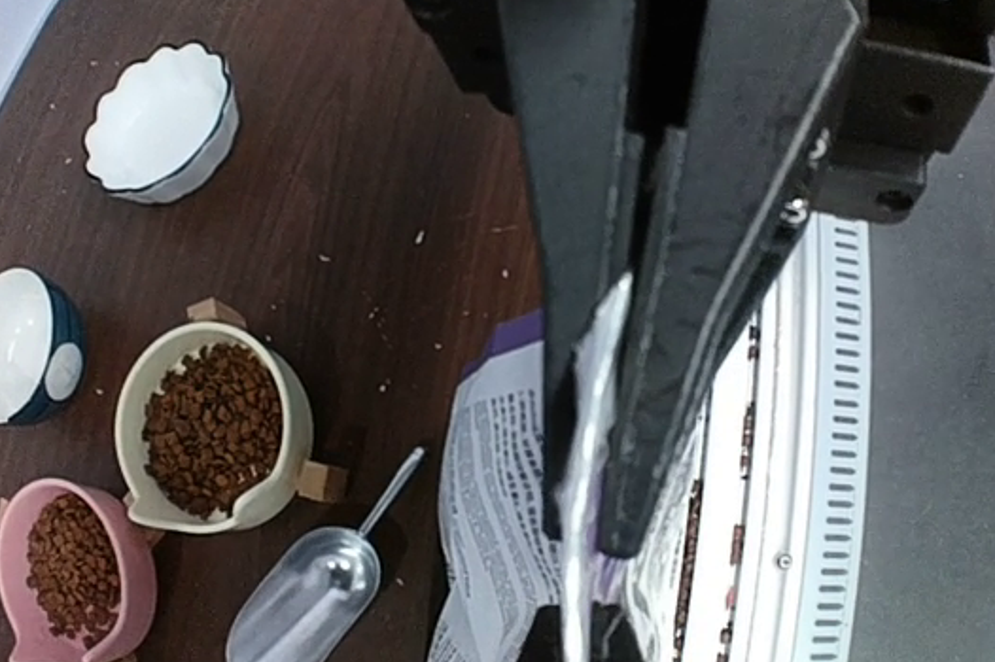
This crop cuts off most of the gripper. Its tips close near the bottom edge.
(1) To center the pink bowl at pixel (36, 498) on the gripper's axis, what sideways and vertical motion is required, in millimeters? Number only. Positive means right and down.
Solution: -365, 160
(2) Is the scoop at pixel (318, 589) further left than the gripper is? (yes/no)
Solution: yes
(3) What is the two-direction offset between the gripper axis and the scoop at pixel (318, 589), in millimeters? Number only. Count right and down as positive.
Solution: -151, 199
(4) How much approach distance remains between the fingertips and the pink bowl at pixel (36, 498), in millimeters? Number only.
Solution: 163
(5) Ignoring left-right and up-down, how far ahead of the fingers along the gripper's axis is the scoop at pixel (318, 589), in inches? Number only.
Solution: 6.5
